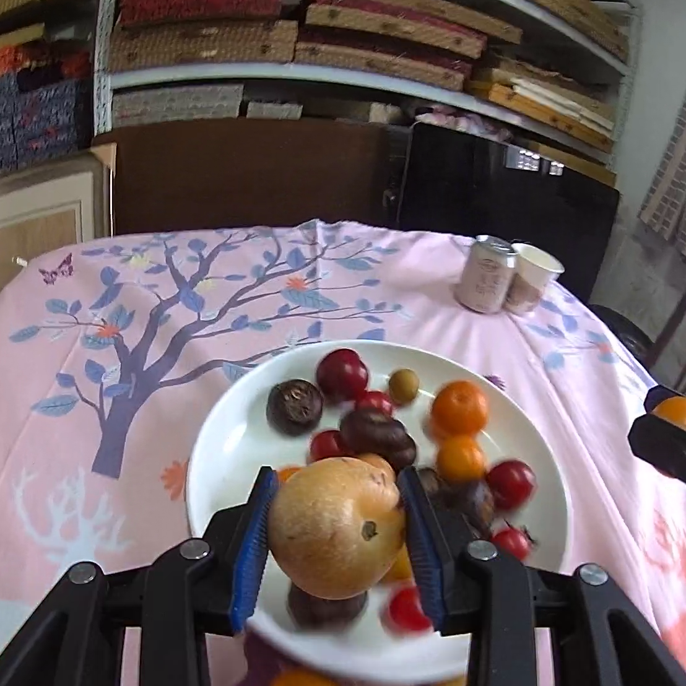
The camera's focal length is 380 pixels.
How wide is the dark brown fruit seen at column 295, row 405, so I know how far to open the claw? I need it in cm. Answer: 4.0 cm
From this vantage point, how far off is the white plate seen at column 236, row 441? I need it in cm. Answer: 25.0 cm
